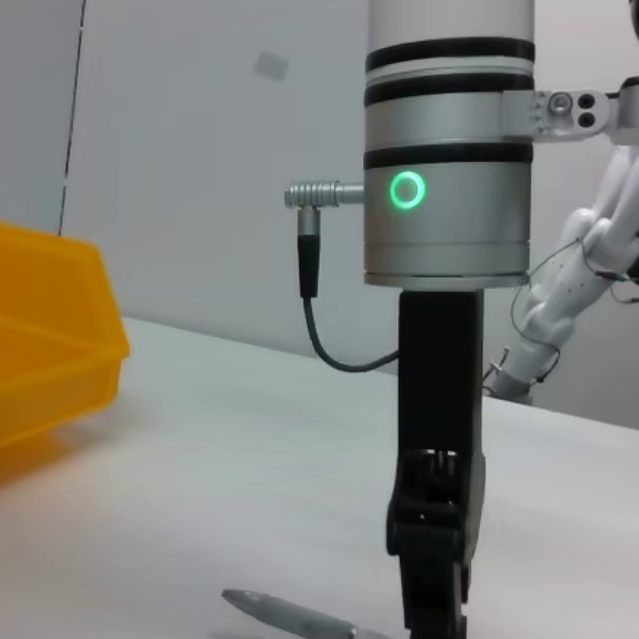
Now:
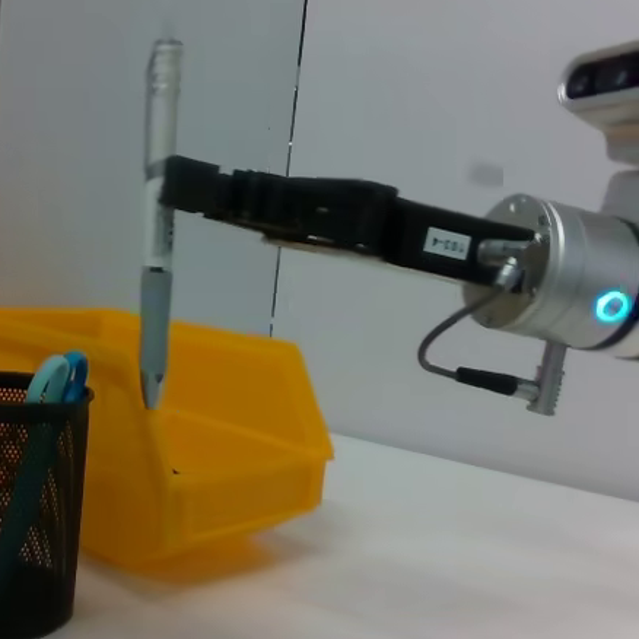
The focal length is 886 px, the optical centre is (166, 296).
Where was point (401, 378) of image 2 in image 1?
[188, 264]
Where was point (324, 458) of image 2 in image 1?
[121, 357]
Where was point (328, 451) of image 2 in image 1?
[125, 349]
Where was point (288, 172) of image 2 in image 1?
[79, 53]
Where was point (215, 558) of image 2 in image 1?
[14, 455]
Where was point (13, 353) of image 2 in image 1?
out of view
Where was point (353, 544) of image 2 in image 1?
[145, 432]
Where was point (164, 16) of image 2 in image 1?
out of view
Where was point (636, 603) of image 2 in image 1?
[385, 472]
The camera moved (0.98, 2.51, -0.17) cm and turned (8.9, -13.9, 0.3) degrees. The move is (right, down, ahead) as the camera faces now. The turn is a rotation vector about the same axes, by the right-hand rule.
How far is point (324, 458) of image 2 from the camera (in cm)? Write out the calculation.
In image 1: (121, 357)
Lens distortion: small
Corrected for the turn = (121, 357) rotated by (-8.9, 13.9, -0.3) degrees = (341, 501)
Shift in y = 501 - 458 = 43 px
Pixels from centre = 501 - 296 = 205 px
Depth = (focal length · move down - pixels from centre · move ahead) / shift = (886 · 2.51 - 205 · (-0.17)) / 43 = (2223.86 - (-34.85)) / 43 = 2258.71 / 43 = 52.5 cm
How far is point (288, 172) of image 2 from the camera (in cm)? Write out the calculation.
In image 1: (79, 53)
Lens distortion: small
Corrected for the turn = (79, 53) rotated by (-8.9, 13.9, -0.3) degrees = (294, 196)
Shift in y = 196 - 172 = 24 px
Pixels from centre = 196 - 296 = -100 px
Depth = (focal length · move down - pixels from centre · move ahead) / shift = (886 · 2.51 - (-100) · (-0.17)) / 24 = (2223.86 - 17) / 24 = 2206.86 / 24 = 92.0 cm
